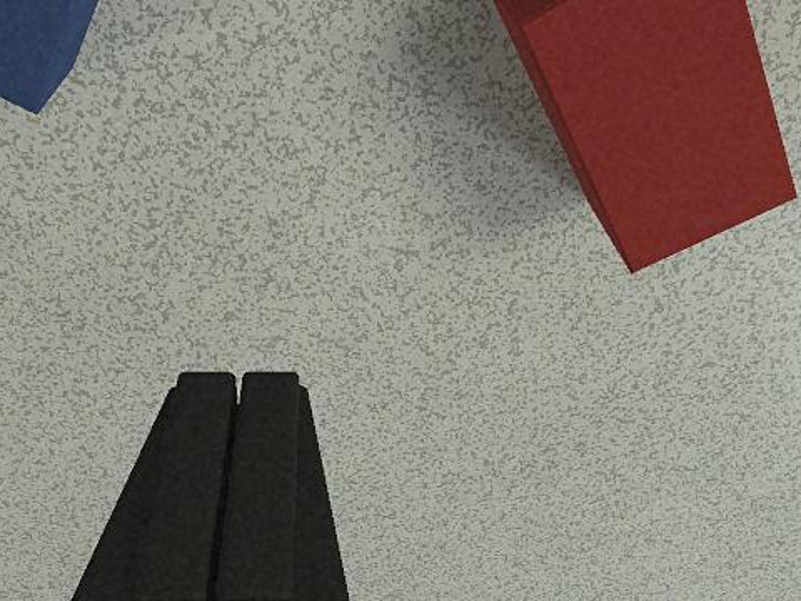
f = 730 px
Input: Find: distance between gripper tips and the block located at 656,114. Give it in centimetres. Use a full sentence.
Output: The Euclidean distance from the gripper fingertips to the block located at 656,114 is 12.7 centimetres.
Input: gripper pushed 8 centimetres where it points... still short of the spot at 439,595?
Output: Yes.
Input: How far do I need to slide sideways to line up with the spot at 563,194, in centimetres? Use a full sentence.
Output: The left/right displacement of the spot at 563,194 relative to the tool tip is 8.5 centimetres right.
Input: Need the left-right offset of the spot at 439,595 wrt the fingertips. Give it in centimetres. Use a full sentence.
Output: For the fingers to line up with the spot at 439,595, the hand should shift 6.5 centimetres right.
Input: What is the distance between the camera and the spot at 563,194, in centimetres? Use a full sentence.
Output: In this image, the depth of the spot at 563,194 is roughly 22.7 centimetres.
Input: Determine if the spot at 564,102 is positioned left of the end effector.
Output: No.
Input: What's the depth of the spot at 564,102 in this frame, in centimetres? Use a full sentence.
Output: Along the camera's viewing axis, the spot at 564,102 is 16.6 centimetres out.
